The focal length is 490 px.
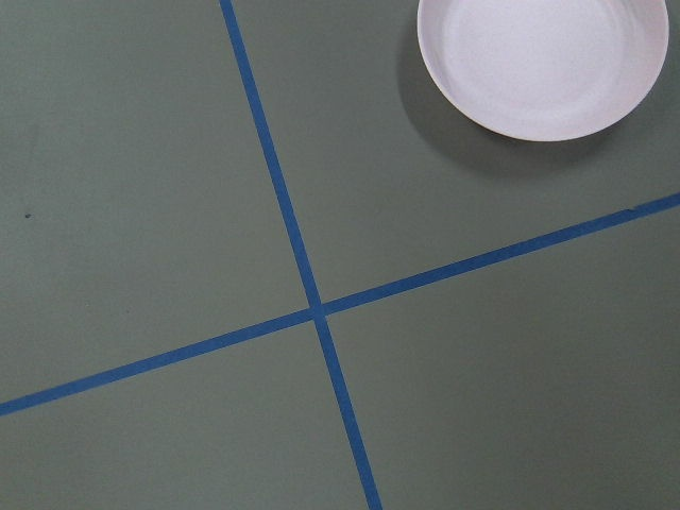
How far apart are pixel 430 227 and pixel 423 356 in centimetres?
10.6

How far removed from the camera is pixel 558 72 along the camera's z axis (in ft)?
1.36

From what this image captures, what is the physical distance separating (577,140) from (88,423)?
0.47 m

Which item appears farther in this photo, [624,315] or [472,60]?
[472,60]

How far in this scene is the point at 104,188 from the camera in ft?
1.41

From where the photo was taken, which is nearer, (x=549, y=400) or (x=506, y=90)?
(x=549, y=400)

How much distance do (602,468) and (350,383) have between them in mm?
207

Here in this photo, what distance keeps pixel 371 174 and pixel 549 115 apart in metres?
0.16

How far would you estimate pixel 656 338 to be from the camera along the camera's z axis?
0.39 m

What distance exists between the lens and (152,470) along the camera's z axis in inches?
15.79

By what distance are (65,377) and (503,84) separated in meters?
0.44

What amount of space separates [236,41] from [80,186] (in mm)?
187

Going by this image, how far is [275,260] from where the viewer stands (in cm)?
41.4

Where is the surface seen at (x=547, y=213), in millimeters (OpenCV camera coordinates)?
(171, -36, 407)

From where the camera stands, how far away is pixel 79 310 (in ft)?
1.37

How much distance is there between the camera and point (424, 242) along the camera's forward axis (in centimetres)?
40.9

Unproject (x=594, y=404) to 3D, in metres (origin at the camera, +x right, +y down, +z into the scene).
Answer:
(0.201, 0.116, 0.389)

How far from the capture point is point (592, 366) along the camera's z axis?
39.2 centimetres

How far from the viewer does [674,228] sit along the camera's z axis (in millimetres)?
400

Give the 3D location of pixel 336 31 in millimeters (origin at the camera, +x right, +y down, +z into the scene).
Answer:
(-3, -199, 434)

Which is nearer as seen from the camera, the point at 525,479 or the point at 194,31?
the point at 525,479
